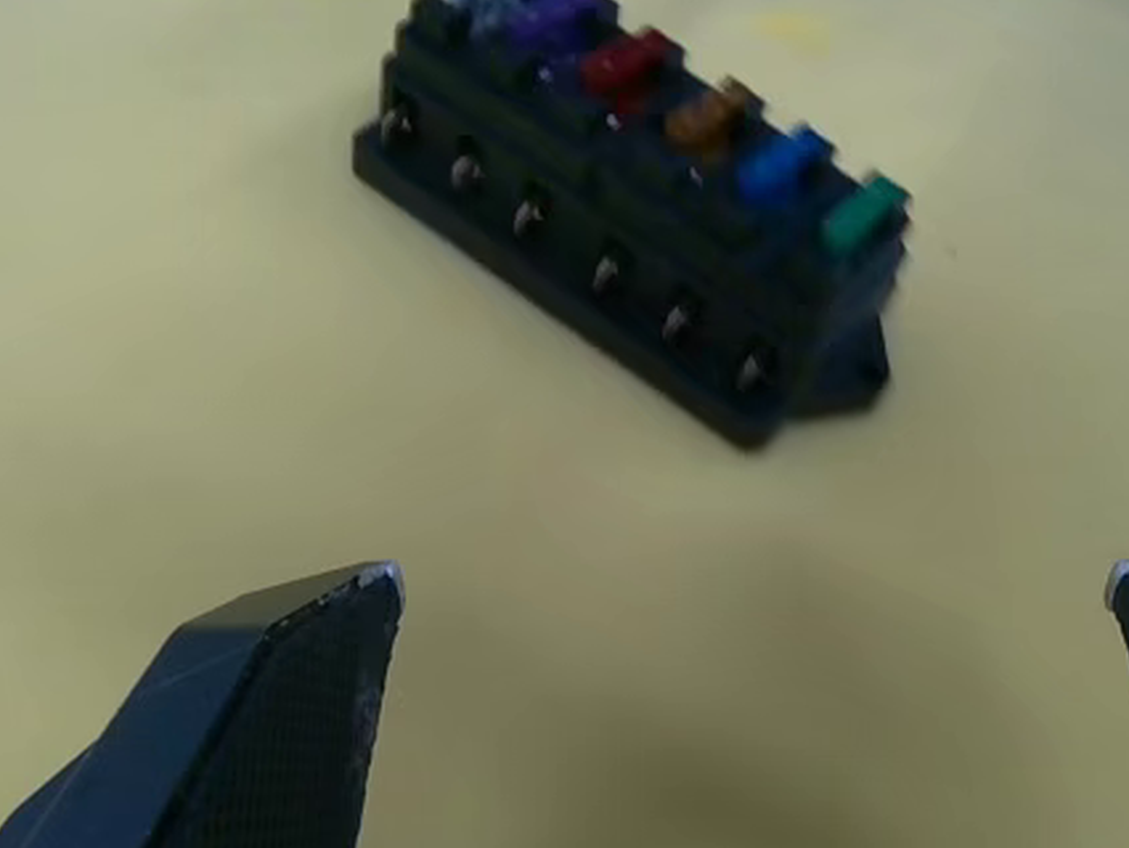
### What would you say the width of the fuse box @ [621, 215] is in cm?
It measures about 5.2 cm.

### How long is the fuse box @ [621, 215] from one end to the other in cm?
I make the fuse box @ [621, 215] about 10.8 cm.

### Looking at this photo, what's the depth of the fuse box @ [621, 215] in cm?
I'd say 18.1 cm.

